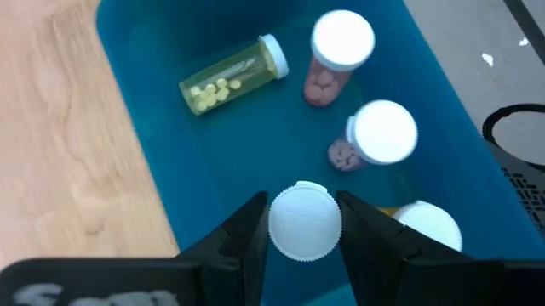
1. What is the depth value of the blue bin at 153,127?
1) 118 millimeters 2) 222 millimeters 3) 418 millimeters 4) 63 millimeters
1) 118 millimeters
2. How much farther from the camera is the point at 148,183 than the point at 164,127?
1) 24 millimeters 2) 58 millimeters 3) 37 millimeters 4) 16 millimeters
3) 37 millimeters
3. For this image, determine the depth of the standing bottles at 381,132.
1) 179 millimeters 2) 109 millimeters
2) 109 millimeters
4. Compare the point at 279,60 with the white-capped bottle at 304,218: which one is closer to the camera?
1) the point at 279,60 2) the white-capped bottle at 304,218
2) the white-capped bottle at 304,218
